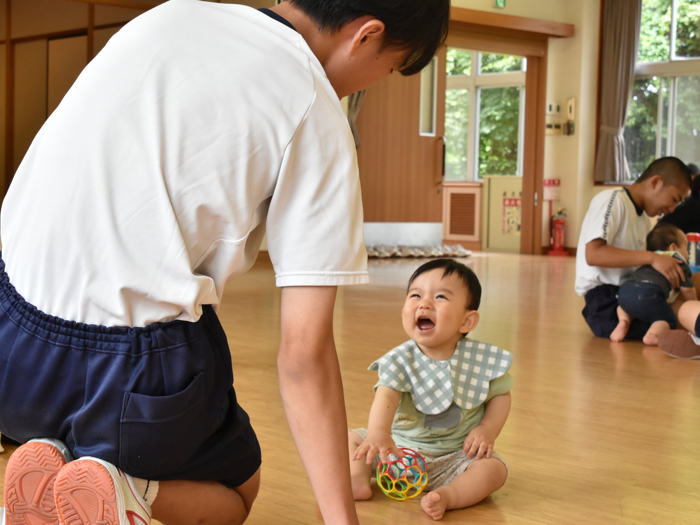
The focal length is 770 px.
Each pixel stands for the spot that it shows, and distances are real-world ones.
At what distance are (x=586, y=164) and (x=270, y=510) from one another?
805cm

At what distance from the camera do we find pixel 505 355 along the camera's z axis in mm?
1523

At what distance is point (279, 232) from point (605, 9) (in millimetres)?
8832

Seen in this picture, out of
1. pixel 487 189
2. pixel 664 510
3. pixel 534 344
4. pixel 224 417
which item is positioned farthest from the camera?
pixel 487 189

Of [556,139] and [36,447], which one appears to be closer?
[36,447]

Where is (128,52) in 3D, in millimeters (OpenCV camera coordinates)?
(-239, -226, 831)

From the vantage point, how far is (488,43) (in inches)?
322

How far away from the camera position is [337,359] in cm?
87

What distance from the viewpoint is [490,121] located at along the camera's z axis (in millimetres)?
10350

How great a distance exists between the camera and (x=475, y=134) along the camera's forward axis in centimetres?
1046

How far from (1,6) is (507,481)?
8450 millimetres

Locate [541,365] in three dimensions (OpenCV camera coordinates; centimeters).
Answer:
(67, 36, 269)

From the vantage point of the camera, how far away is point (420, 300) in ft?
4.99

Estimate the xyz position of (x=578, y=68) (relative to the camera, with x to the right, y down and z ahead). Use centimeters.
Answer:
(257, -218, 861)

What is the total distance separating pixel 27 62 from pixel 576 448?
794 cm

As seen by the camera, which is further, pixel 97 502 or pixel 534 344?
pixel 534 344

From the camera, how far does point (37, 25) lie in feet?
26.2

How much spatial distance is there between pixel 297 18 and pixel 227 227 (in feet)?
0.84

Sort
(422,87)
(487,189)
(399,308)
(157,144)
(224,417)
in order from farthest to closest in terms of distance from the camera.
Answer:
(487,189) > (422,87) > (399,308) > (224,417) > (157,144)

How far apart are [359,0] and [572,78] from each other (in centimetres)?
843

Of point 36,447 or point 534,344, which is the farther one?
point 534,344

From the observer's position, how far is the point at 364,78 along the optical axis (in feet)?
3.09

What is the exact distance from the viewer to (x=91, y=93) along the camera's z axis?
0.84 meters
